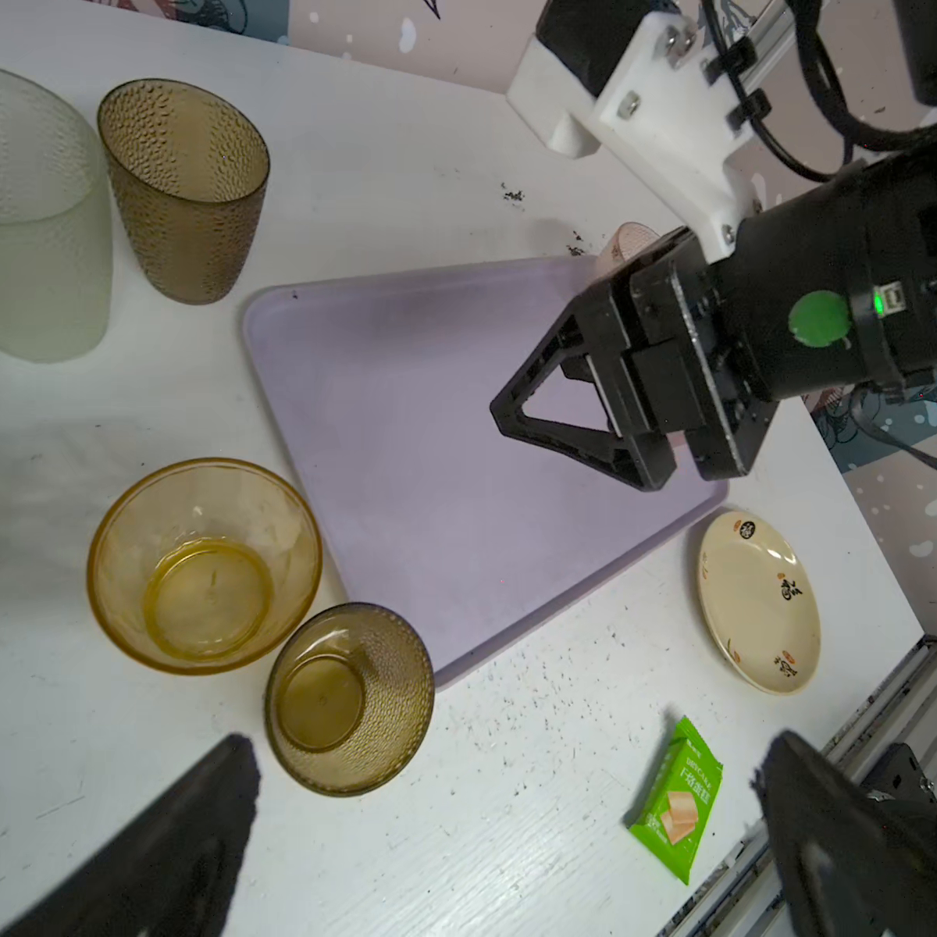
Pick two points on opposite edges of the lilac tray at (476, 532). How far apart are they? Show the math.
True size ≈ 27.7 cm
Edges: (379, 276), (574, 600)
Size in pixels = √((574 - 379)² + (600 - 276)²) = 378 px
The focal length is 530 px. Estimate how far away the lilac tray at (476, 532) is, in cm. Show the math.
Depth = focal length × true size / size in pixels = 530 × 27.7 / 378 = 38.8 cm
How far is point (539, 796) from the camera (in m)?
0.332
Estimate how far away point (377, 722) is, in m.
0.285
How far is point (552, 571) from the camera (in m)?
0.396
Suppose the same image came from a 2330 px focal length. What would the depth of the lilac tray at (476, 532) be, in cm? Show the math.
Depth = focal length × true size / size in pixels = 2330 × 27.7 / 378 = 170.7 cm
